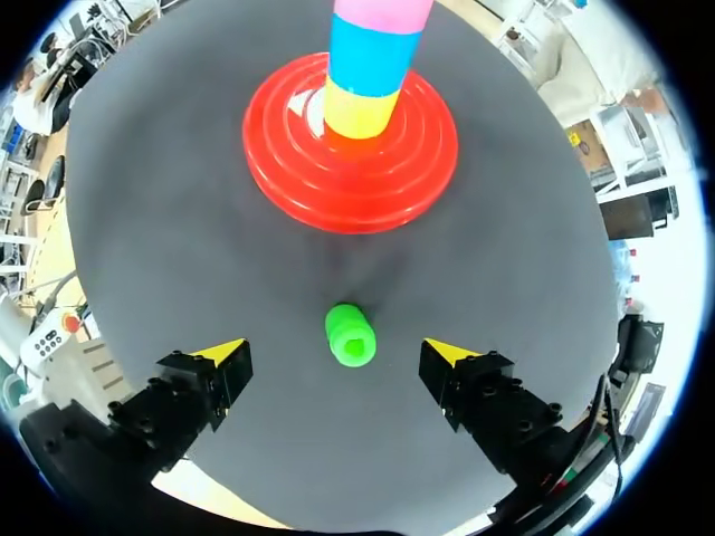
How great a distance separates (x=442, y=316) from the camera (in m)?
0.173

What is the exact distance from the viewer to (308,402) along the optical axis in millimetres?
163

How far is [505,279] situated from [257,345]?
0.219 m

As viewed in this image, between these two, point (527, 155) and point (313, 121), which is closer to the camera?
point (313, 121)

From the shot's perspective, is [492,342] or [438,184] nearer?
[438,184]

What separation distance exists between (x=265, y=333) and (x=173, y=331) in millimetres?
87

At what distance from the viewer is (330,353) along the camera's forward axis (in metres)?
0.166

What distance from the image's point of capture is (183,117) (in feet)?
0.522

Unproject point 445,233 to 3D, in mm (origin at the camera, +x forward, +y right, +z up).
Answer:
(175, 80, 21)

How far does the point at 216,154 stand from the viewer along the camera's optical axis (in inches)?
6.39

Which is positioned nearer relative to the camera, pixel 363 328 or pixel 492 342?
pixel 363 328

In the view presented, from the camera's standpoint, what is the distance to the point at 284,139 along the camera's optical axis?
5.68 inches

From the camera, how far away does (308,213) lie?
0.491ft

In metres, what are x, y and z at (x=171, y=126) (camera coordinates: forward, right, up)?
(0.158, -0.170, 0.132)

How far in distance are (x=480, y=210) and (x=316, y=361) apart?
18.4 cm

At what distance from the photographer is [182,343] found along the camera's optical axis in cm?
15.6

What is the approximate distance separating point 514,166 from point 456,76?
0.122 meters

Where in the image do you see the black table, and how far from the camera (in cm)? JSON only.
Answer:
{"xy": [168, 225], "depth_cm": 15.8}
